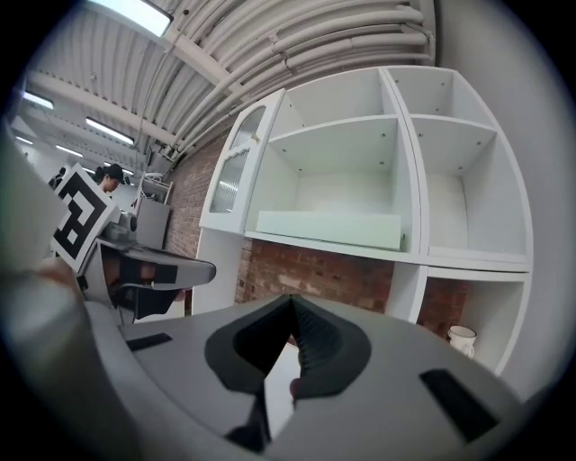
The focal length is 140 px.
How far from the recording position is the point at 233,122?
53.78 inches

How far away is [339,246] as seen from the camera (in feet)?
0.784

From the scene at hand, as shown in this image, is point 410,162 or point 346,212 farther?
point 346,212

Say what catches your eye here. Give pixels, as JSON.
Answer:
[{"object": "white mug", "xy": [461, 338]}]

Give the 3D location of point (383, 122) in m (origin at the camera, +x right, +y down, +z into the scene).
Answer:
(0.226, -0.260, 0.241)

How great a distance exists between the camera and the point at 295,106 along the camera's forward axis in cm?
51.9

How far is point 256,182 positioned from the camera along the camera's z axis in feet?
1.291

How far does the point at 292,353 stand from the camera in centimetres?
45.0

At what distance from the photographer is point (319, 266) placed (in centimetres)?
55.9

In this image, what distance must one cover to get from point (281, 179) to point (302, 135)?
182 millimetres

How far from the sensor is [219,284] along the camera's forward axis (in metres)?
0.606

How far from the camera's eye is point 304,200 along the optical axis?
58.0 cm

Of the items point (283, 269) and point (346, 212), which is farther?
point (283, 269)

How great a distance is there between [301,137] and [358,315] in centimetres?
44.6

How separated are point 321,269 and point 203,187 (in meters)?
1.502

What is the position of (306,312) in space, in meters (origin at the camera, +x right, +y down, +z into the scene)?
(0.011, 0.058, 0.085)

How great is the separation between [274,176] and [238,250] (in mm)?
443

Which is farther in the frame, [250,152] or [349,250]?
[250,152]
